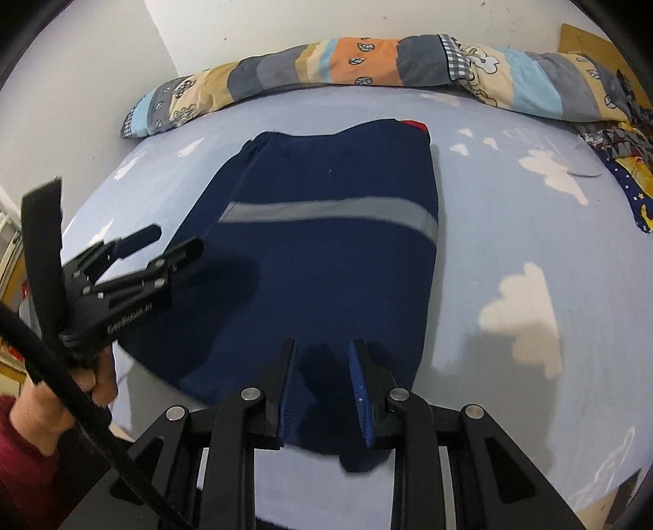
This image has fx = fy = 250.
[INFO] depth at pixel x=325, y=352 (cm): 13.5
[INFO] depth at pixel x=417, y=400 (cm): 7.1
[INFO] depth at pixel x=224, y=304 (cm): 17.1
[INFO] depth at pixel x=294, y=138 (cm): 27.5
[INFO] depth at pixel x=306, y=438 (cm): 12.0
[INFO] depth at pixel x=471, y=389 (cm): 13.9
